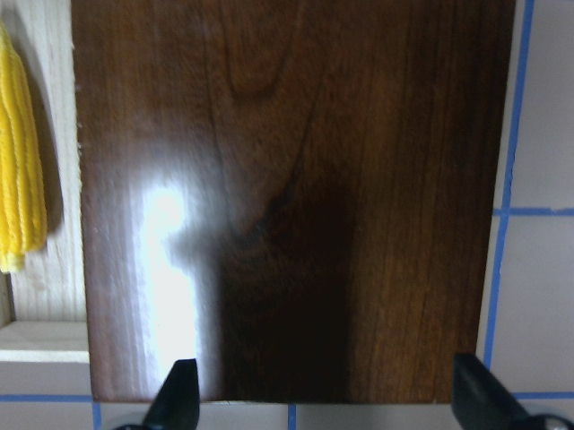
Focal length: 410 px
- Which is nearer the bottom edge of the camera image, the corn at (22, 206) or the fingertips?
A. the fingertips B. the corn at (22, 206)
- A
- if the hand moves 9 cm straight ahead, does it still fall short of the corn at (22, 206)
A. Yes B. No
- A
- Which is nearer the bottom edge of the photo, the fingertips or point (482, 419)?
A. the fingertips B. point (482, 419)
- B
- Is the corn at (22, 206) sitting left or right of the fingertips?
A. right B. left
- B
